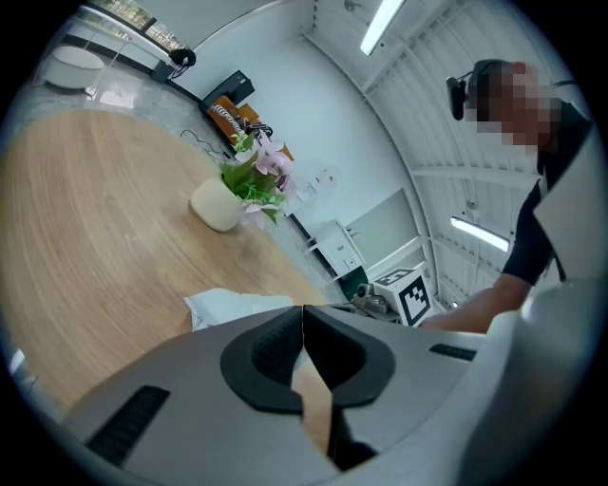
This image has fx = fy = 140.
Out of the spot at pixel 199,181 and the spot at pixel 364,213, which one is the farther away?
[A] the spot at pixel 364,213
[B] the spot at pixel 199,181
A

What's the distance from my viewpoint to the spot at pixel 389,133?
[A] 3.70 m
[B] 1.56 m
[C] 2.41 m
C

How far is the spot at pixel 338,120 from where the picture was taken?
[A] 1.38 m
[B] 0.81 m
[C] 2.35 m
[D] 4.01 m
C

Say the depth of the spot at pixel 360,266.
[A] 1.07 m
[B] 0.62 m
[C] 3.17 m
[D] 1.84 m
C

